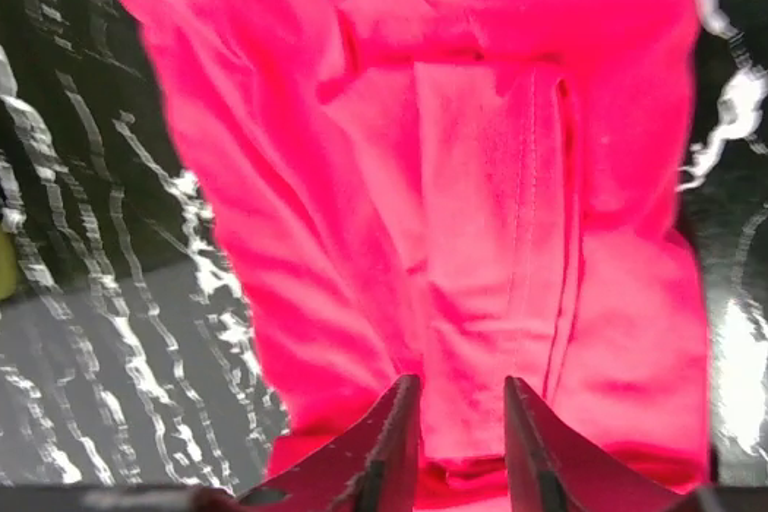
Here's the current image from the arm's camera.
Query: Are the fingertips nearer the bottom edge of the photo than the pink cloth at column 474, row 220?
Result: yes
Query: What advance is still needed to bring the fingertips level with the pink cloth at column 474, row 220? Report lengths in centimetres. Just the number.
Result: 8.2
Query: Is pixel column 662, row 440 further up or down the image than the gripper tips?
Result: down
